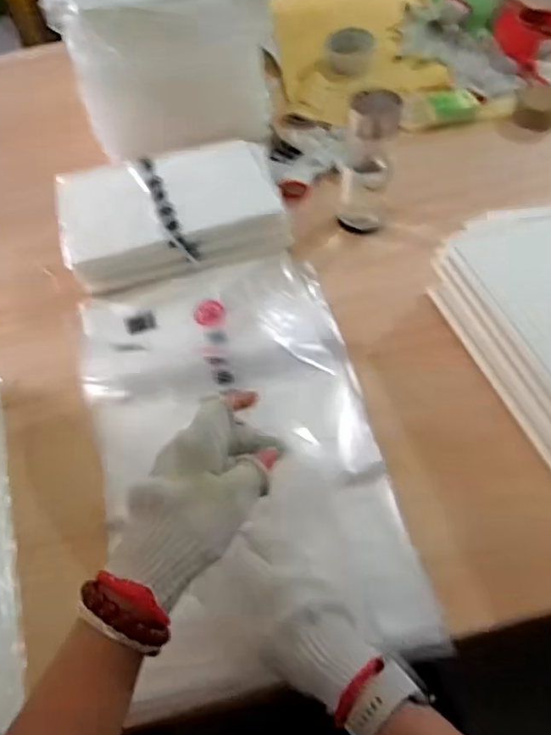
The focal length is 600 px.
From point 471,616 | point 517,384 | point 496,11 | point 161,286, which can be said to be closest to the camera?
point 471,616

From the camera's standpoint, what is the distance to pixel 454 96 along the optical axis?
0.958 m

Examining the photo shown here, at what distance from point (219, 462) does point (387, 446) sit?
326 millimetres

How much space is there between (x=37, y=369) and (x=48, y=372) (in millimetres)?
15

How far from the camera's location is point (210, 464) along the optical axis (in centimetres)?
37.7

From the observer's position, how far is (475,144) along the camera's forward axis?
3.292 ft

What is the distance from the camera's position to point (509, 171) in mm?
1018

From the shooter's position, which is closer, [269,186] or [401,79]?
[269,186]

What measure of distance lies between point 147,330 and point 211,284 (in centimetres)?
10.3

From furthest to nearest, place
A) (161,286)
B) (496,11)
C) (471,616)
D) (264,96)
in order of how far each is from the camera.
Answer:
1. (496,11)
2. (264,96)
3. (161,286)
4. (471,616)

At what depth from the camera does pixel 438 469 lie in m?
0.648

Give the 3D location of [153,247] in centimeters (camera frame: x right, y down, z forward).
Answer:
(-16.2, -15.9, 76.4)

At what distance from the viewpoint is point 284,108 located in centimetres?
99.5

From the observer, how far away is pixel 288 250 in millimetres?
821

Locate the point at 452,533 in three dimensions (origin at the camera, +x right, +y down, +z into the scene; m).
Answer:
(0.165, 0.154, 0.621)

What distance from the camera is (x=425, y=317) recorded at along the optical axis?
29.81 inches

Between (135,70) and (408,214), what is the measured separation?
1.512 ft

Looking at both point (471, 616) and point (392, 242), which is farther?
point (392, 242)

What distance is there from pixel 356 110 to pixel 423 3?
0.559 metres

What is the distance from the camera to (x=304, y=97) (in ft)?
3.390

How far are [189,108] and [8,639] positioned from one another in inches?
29.97

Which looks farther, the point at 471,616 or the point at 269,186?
the point at 269,186

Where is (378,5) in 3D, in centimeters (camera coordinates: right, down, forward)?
(19.2, -68.0, 108.6)
